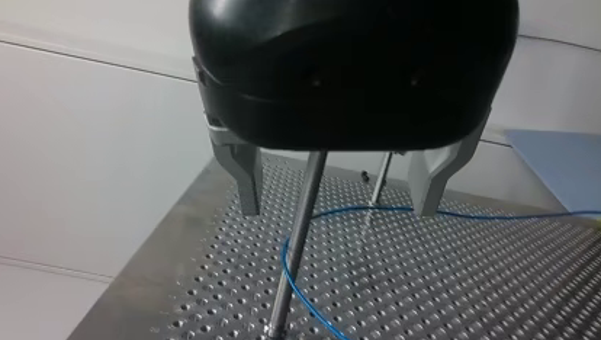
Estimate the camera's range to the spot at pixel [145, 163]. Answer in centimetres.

125.6 centimetres.

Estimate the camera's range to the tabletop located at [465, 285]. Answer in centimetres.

45.9 centimetres.

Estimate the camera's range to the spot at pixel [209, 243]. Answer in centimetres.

43.5 centimetres.

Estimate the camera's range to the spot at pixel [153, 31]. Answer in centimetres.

113.5 centimetres.

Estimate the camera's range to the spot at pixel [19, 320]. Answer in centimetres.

119.4 centimetres.

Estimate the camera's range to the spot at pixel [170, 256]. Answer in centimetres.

39.8 centimetres.

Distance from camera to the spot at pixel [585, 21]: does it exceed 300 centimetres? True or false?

False.

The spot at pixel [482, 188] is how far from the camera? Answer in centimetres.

126.7 centimetres.

